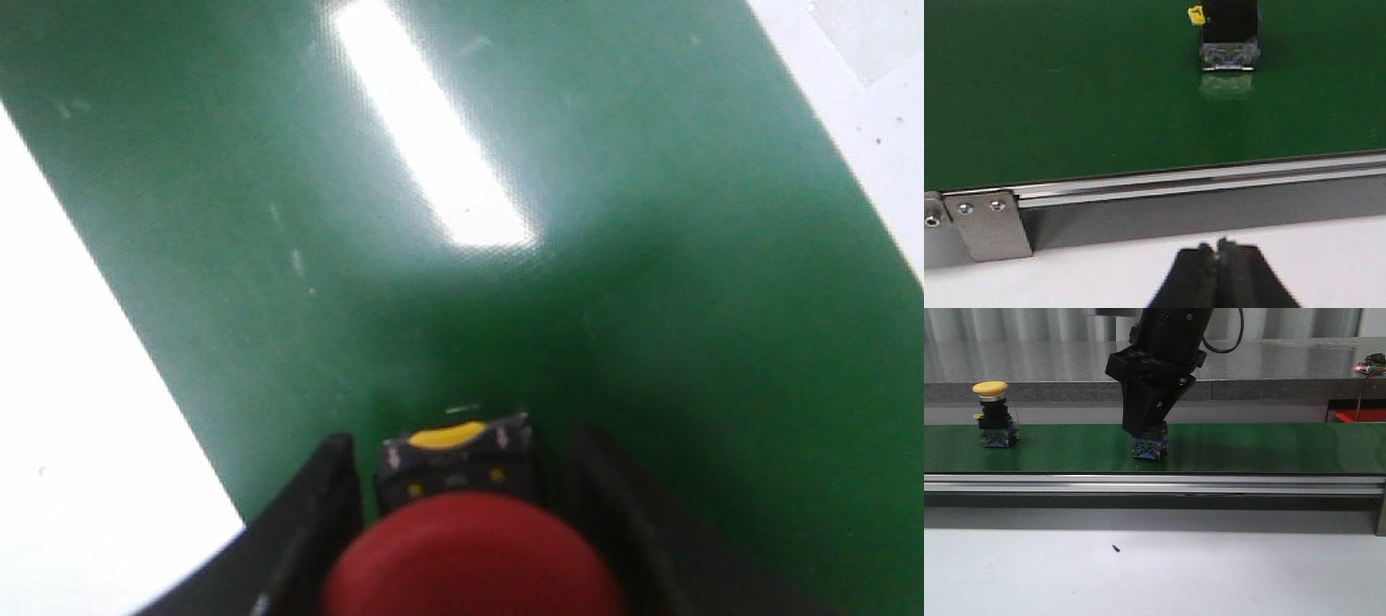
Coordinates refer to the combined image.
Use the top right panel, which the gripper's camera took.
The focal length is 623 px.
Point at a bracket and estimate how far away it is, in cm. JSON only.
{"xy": [990, 223], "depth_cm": 33.7}
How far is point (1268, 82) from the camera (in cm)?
37.4
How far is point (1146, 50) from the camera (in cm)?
38.6
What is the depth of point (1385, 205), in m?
0.412
